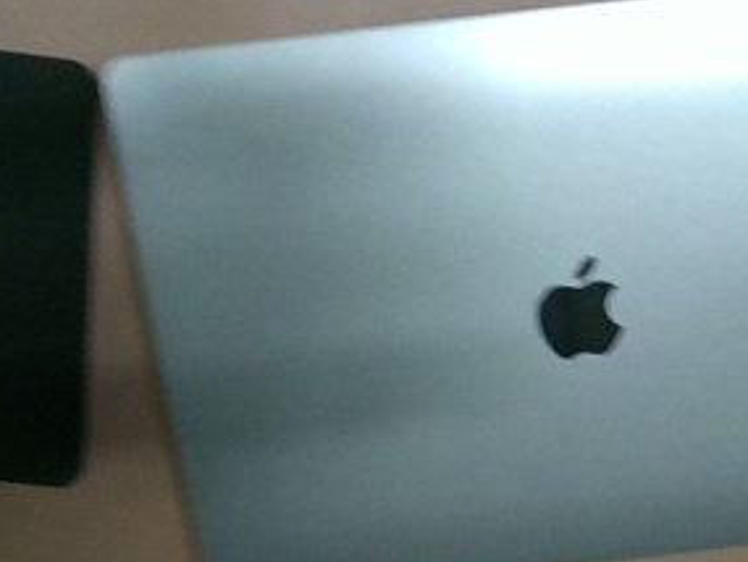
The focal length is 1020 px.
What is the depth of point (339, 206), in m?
0.36
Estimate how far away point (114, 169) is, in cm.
35.6
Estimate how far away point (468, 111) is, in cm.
35.1
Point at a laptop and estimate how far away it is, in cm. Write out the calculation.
Location: (586, 282)
Opposite edges: (542, 10), (605, 561)
Size in the image = sqrt((605 - 542)**2 + (561 - 10)**2) = 555 px
True size ~ 21.1 cm
Distance = focal length * true size / size in the image = 1020 * 21.1 / 555 = 38.8 cm
